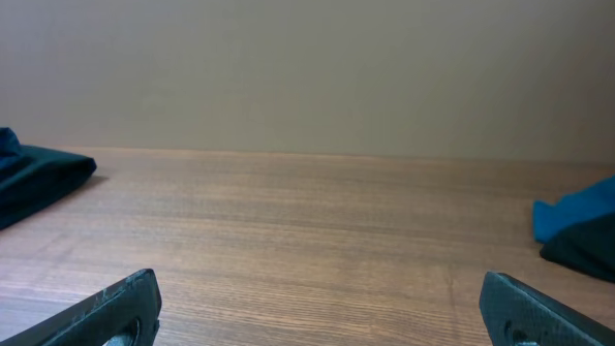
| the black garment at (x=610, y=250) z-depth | 340 mm |
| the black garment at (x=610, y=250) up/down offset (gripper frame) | Down: 150 mm |
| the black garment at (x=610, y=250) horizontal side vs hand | Right |
